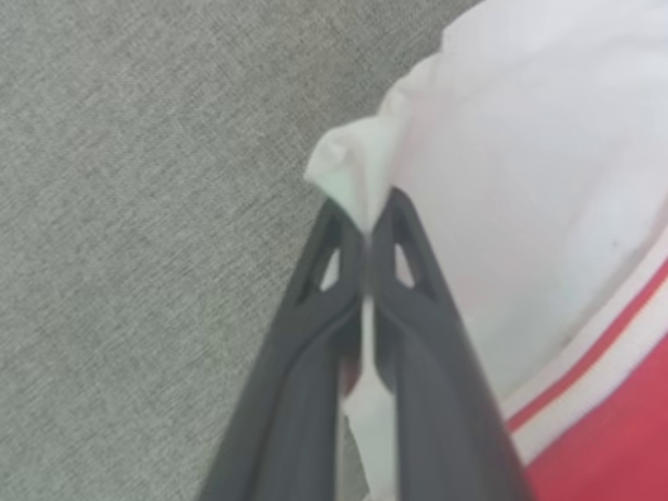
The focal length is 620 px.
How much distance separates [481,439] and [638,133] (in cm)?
11.5

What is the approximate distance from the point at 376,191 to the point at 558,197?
2.93 inches

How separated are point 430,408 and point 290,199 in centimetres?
10.6

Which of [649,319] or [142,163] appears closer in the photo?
[649,319]

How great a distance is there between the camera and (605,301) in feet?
0.511

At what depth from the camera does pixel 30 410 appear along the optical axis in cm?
18.5

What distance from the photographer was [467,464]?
0.211 ft

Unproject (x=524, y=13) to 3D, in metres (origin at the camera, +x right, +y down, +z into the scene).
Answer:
(0.050, -0.062, 0.153)

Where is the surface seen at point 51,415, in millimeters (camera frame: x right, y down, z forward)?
(-77, 45, 184)

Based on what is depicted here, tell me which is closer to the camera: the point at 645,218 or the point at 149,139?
the point at 645,218

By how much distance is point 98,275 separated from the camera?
0.591 feet

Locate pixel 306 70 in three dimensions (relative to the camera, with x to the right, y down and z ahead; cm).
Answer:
(-0.7, -5.0, 16.7)

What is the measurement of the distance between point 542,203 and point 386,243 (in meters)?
0.078

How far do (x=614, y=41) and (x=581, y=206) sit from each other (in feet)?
0.144

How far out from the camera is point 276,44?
169 millimetres

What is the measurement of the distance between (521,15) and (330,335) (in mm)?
115

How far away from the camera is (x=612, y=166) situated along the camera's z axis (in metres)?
0.152

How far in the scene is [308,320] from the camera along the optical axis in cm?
8.0

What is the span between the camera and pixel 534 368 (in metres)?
0.160

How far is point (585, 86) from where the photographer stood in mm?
150

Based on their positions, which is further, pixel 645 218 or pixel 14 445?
pixel 14 445
